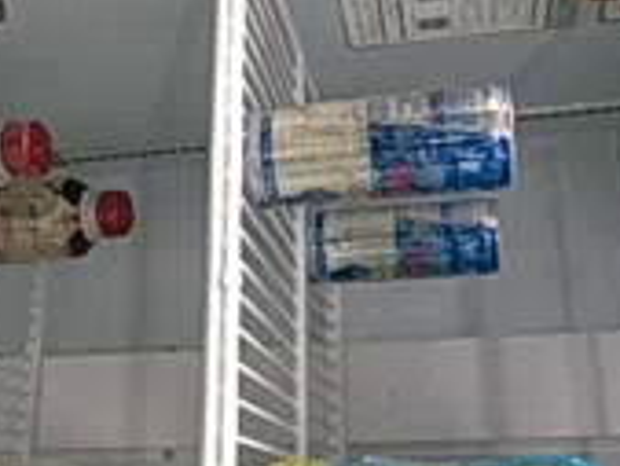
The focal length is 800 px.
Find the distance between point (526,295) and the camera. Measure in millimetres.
About 690 mm.
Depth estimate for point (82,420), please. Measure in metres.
Point (82,420) sits about 0.707 m away.
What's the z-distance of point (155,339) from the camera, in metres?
0.732 m.
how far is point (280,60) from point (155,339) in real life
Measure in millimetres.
The distance is about 314 mm.
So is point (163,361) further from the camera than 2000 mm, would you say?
No.
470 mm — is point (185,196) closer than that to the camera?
No.
